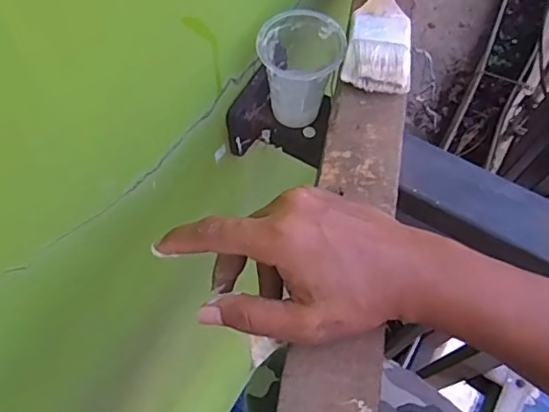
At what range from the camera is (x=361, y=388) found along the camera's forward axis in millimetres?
313

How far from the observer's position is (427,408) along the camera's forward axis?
0.473 meters

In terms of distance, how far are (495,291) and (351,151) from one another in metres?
0.149

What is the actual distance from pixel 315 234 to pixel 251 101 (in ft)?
0.794

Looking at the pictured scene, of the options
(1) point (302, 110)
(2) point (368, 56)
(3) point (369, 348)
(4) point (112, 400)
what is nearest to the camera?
(3) point (369, 348)

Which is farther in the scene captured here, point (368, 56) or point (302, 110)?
point (302, 110)

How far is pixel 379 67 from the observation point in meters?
0.416

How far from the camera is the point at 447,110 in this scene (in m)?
1.760

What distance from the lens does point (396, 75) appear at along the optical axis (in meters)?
0.415

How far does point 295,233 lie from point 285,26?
0.781ft

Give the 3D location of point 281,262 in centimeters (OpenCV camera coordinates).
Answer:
(0.4, 3.1, 29.6)

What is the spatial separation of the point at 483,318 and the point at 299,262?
0.103 metres

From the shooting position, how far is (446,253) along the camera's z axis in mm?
313

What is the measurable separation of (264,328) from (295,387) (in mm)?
45

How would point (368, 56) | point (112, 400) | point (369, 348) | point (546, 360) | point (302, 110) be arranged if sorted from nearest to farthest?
point (546, 360), point (369, 348), point (368, 56), point (302, 110), point (112, 400)

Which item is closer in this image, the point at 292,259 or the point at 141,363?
the point at 292,259

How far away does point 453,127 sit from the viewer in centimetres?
154.1

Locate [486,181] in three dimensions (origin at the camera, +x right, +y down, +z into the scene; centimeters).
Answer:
(19.2, -2.2, 49.2)

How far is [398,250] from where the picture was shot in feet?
1.011

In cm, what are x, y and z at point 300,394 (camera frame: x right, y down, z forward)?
(1.5, 10.8, 31.0)

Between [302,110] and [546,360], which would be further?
[302,110]

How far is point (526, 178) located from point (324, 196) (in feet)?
2.838

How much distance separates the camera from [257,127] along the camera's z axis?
52.5 centimetres
